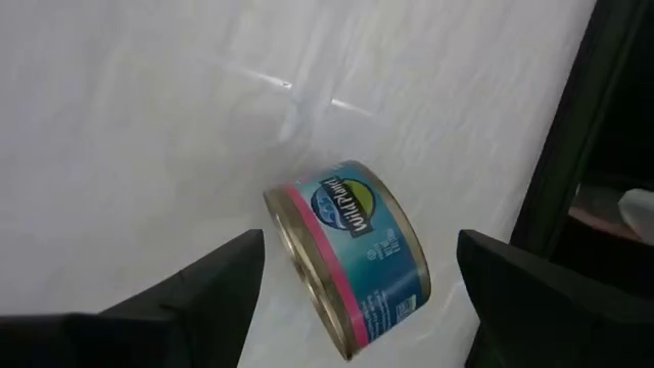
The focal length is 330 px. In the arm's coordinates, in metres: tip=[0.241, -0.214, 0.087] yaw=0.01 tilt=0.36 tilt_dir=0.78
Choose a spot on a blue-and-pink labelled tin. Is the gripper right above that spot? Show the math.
Blue-and-pink labelled tin: at (353, 257)
Going straight down, the gripper lands at: (346, 231)
Gap right in the image ≈ 0.002 m
Gap up in the image ≈ -0.008 m
Image right, in the arm's axes = (cos(yaw), sin(yaw)) = (cos(0.01), sin(0.01)) = (1.000, 0.010)
Image up, in the arm's axes = (-sin(yaw), cos(yaw)) = (-0.010, 1.000)
Move = gap right * image right + gap up * image up = 0.002 * (1.000, 0.010) + (-0.008) * (-0.010, 1.000) = (0.002, -0.008) m
Target = tip + move = (0.241, -0.214) + (0.002, -0.008) = (0.243, -0.222) m
Distance to move = sqrt(0.002^2 + (-0.008)^2) = 0.008 m
Lined up (within 0.02 m)? 0.008 < 0.02, so yes
